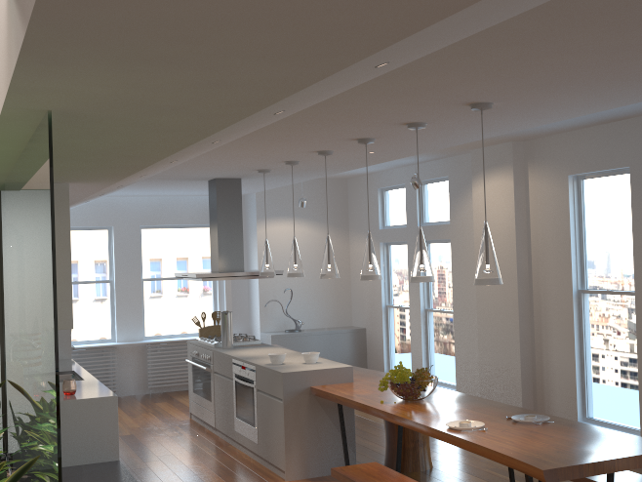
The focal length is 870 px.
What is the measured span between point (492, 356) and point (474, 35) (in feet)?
18.5

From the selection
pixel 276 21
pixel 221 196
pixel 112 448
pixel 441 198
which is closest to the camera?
pixel 276 21

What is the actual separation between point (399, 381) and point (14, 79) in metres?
3.93

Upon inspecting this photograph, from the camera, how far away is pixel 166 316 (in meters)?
11.3

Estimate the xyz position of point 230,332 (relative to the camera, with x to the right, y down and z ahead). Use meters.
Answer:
(-0.88, 0.89, 8.41)

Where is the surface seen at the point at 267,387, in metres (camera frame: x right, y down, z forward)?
(-0.43, 1.18, 6.94)

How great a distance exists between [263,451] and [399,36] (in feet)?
18.0

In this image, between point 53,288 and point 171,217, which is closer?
point 53,288

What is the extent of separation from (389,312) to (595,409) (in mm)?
3770

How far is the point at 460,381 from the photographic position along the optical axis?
30.1 ft

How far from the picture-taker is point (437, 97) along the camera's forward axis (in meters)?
4.47

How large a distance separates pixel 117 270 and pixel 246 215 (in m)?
1.83

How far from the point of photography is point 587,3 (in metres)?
2.81

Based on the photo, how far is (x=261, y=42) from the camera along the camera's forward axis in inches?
83.5

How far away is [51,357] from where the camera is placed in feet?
10.1

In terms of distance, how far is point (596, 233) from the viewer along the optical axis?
24.1 ft

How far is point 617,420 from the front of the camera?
7.13 meters

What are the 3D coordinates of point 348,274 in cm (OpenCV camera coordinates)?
(37, 45, 1163)

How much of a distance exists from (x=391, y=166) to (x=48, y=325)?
7234mm

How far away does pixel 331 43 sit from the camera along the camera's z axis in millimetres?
2157

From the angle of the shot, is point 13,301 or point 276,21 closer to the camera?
point 276,21

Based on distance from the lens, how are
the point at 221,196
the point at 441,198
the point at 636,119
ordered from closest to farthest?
the point at 636,119
the point at 221,196
the point at 441,198

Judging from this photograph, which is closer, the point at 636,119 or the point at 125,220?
the point at 636,119
